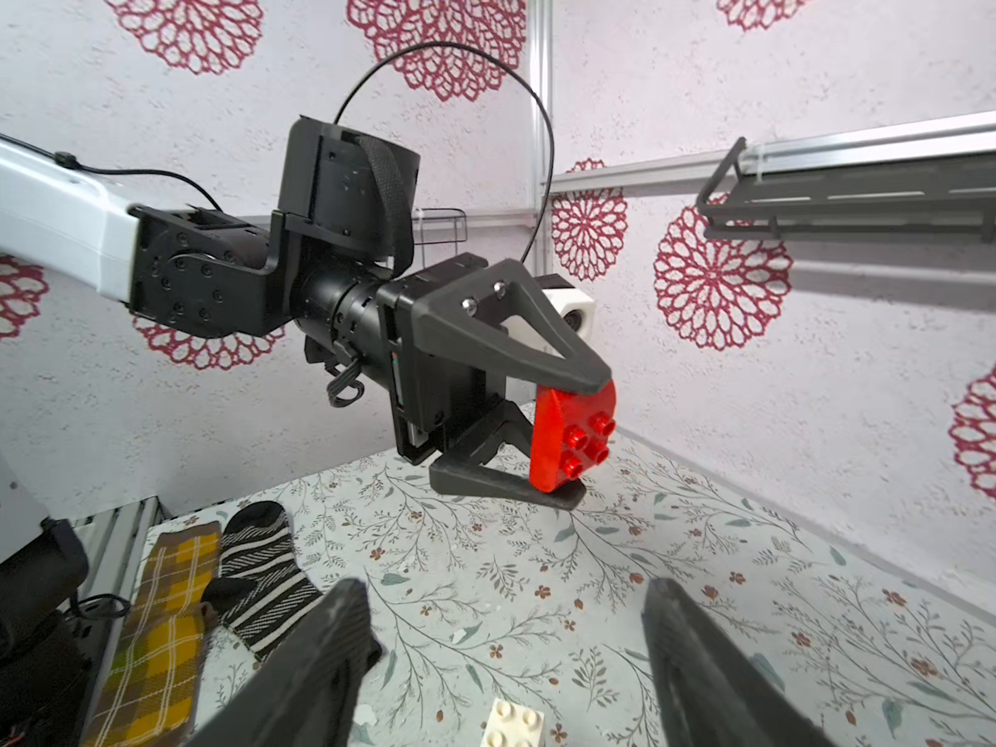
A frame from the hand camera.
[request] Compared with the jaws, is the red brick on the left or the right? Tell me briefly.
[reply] I'm going with right.
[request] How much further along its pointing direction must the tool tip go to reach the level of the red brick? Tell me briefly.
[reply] About 9 cm.
